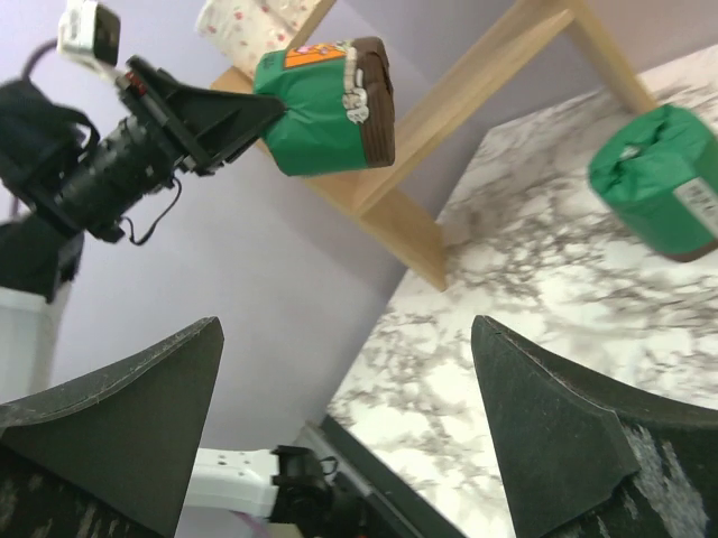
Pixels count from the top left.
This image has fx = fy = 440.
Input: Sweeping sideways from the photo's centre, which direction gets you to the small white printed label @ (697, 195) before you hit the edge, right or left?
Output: right
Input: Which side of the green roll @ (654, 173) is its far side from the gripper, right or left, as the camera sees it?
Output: right
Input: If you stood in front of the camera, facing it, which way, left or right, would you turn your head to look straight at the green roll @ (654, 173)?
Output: left
